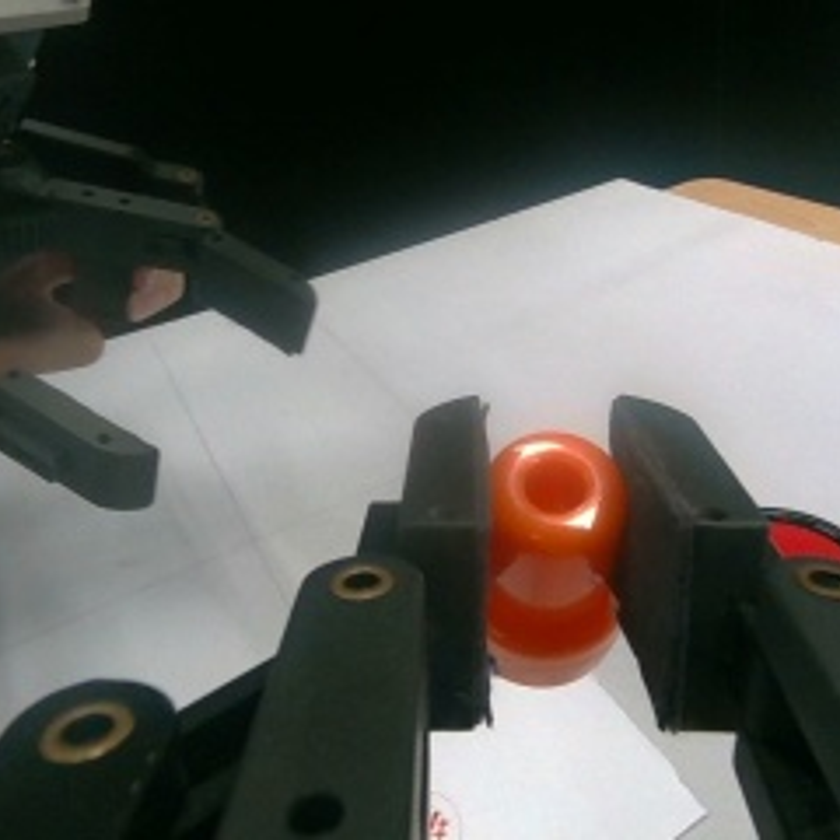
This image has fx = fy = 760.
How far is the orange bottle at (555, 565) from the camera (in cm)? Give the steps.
Real size ≈ 3.3 cm
Opposite edges: (553, 685), (559, 433)
Size in pixels = √((559 - 553)² + (685 - 433)²) = 252 px
Depth = focal length · real size / size in pixels = 760 · 3.3 / 252 = 10.0 cm
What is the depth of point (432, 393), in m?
0.39
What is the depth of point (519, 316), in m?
0.45
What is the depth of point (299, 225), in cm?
74.8
